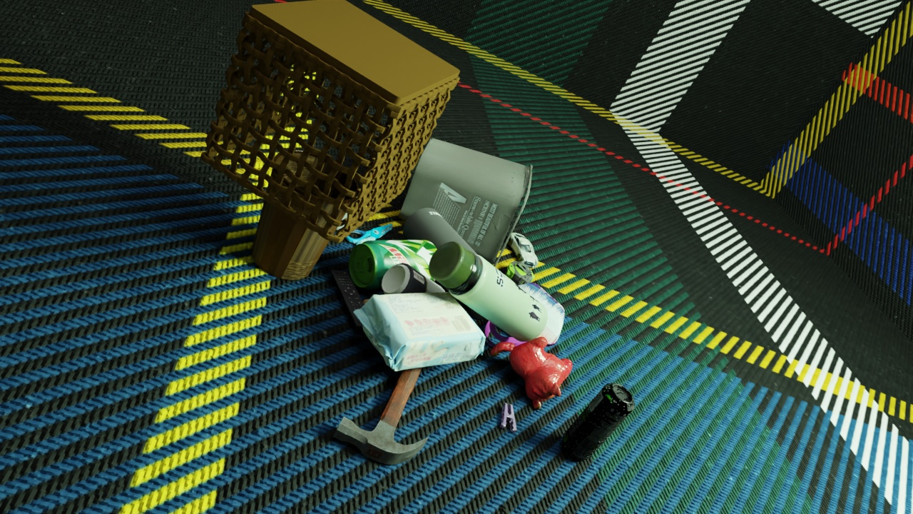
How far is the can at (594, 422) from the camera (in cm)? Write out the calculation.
Edges: (627, 389), (566, 456)
Real span parallel to the image plane ≈ 13.6 cm
Apparent span = √((627 − 566)² + (456 − 389)²) = 91 px
Focal length ≈ 650 px
Depth = focal length × real span ÷ apparent span = 650 × 13.6 ÷ 91 = 97.1 cm
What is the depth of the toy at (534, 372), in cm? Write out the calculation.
Edges: (502, 341), (549, 399)
Real span parallel to the image plane ≈ 12.1 cm
Apparent span = √((549 − 502)² + (399 − 341)²) = 75 px
Depth = focal length × real span ÷ apparent span = 650 × 12.1 ÷ 75 = 104.9 cm
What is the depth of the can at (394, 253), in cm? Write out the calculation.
Edges: (348, 264), (429, 264)
Real span parallel to the image plane ≈ 13.8 cm
Apparent span = 429 − 348 = 81 px
Depth = focal length × real span ÷ apparent span = 650 × 13.8 ÷ 81 = 110.7 cm
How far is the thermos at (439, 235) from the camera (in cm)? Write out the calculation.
Edges: (403, 224), (484, 320)
Real span parallel to the image plane ≈ 22.9 cm
Apparent span = √((484 − 403)² + (320 − 224)²) = 126 px
Depth = focal length × real span ÷ apparent span = 650 × 22.9 ÷ 126 = 118.1 cm
